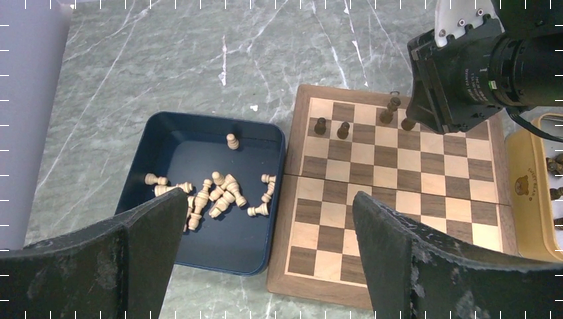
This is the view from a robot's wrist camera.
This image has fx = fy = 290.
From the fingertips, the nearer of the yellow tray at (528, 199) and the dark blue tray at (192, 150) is the dark blue tray.
